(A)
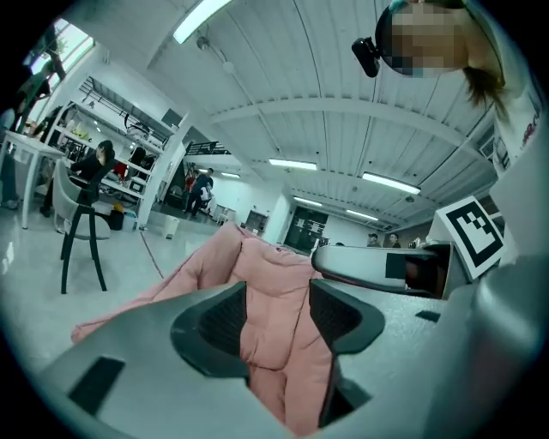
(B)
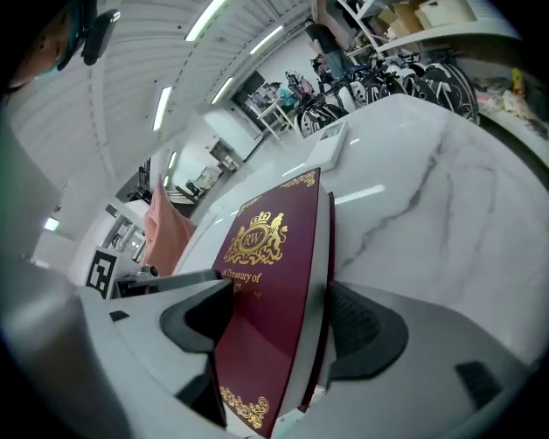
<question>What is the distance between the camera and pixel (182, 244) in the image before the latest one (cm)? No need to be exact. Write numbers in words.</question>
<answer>two hundred eighteen centimetres</answer>
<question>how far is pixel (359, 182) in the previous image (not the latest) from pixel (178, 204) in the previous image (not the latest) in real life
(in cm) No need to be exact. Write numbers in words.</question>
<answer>five hundred eighty-five centimetres</answer>
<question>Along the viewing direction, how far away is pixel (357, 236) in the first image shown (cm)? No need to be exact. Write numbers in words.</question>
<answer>four hundred ninety-seven centimetres</answer>
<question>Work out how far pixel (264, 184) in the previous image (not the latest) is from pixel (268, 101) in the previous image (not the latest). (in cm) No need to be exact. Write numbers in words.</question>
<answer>three hundred twenty centimetres</answer>
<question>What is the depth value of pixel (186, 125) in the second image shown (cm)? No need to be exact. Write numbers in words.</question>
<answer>three hundred seventy-six centimetres</answer>
